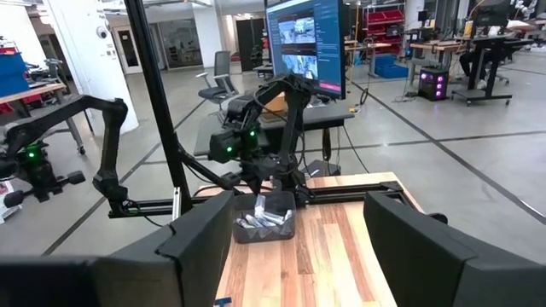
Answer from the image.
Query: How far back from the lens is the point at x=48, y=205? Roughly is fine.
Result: Estimated at 271 centimeters.
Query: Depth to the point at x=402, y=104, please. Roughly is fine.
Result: The point at x=402, y=104 sits about 477 centimeters away.
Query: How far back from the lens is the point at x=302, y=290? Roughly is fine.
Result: Looks like 64 centimeters.
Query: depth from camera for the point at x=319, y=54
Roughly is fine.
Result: 118 centimeters, roughly.
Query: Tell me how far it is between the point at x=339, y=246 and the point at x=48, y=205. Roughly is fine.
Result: Around 310 centimeters, point to point.
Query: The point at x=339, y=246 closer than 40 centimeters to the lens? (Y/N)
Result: N
